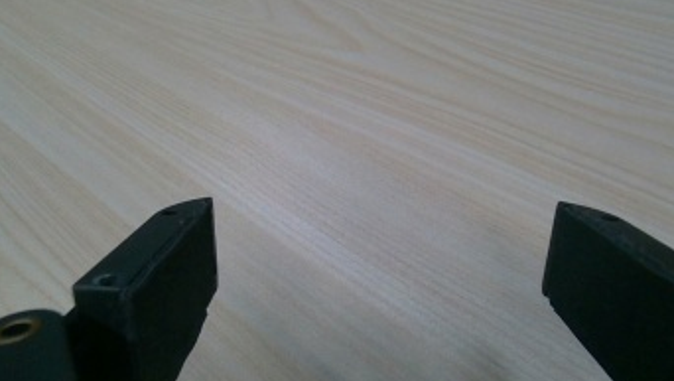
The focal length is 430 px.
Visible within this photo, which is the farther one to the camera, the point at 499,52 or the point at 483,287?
the point at 499,52

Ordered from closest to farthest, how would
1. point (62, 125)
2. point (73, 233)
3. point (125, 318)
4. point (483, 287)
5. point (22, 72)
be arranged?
point (125, 318), point (483, 287), point (73, 233), point (62, 125), point (22, 72)

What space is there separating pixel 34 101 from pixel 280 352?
0.174 meters

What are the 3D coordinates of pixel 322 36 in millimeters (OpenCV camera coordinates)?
(-7, -78, 217)

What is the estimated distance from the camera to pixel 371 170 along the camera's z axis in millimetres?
161

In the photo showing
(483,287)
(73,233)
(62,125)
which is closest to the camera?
(483,287)

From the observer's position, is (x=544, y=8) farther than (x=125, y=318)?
Yes

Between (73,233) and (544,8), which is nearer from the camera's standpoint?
(73,233)

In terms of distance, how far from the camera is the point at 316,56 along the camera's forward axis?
20.7 centimetres

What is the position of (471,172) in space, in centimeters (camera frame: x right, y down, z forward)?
(5.0, -0.7, 15.7)

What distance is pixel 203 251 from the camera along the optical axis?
8.9 centimetres

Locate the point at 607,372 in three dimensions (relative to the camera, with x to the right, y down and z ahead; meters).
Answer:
(0.047, 0.032, 0.074)

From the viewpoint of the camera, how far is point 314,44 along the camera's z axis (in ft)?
0.701

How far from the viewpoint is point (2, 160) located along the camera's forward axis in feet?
0.588

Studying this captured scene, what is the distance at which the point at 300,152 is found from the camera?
0.555ft

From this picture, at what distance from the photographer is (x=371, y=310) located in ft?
0.420

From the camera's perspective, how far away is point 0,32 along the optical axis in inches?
9.59

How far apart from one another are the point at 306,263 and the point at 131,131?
0.338 ft

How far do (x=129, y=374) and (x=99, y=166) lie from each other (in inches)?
5.17

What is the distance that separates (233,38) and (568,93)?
0.162 meters

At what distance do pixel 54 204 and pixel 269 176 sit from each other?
0.083 meters

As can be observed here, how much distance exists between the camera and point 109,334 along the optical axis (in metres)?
0.063

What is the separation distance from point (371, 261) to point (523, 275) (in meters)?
0.047
